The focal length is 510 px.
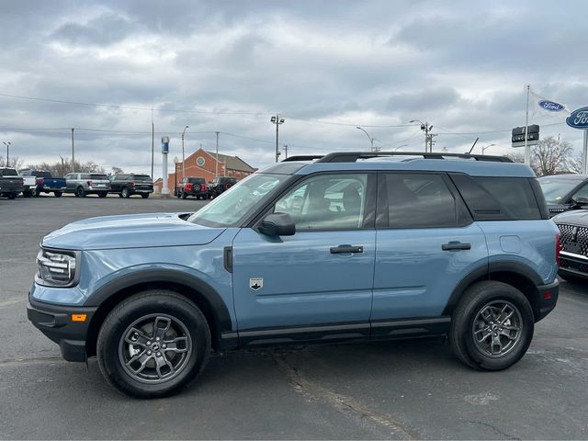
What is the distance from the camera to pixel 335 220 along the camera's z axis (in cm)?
422

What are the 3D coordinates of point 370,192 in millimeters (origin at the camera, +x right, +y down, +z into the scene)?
(656, -240, 4375)

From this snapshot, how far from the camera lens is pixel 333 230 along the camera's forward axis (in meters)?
4.16

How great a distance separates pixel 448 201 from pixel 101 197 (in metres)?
37.2

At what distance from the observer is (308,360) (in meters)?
4.78

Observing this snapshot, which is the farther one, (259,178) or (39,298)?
(259,178)

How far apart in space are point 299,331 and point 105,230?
5.59 ft

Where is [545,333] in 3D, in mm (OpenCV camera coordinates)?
(2811, 1269, 5723)

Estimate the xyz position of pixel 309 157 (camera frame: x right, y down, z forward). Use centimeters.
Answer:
(14, -60, 485)

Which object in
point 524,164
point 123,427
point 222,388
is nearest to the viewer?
point 123,427

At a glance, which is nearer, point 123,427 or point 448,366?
point 123,427

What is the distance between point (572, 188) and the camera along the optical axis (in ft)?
33.8

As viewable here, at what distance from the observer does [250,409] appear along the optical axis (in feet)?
12.2

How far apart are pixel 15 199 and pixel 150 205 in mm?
9102

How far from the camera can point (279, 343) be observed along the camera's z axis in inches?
160

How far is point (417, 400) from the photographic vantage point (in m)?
3.93

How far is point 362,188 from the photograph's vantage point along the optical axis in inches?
172

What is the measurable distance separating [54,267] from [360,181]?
99.1 inches

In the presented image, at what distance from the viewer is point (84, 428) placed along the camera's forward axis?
3.42 meters

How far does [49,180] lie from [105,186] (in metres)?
4.46

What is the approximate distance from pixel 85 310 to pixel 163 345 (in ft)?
2.05

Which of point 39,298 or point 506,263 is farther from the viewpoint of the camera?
point 506,263

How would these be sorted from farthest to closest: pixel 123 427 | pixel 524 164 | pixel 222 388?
pixel 524 164 > pixel 222 388 > pixel 123 427
